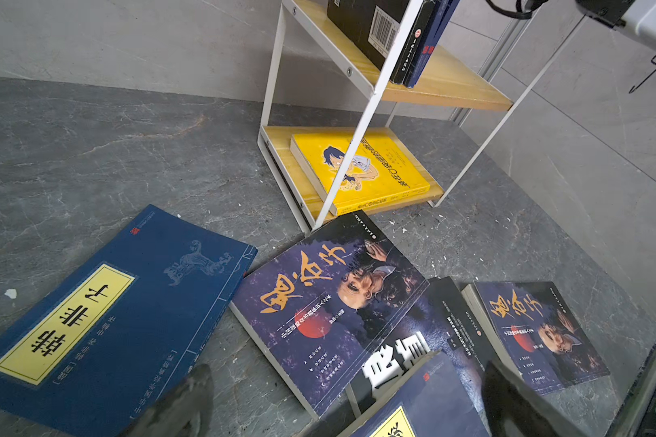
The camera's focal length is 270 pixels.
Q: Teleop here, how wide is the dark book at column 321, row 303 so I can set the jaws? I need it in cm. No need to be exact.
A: 15
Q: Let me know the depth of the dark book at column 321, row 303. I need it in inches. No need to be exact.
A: 12
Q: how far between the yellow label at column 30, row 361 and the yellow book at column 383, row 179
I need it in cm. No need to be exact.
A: 42
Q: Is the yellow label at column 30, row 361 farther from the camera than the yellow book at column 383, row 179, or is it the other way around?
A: yellow book
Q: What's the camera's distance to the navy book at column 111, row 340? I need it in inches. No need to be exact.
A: 9
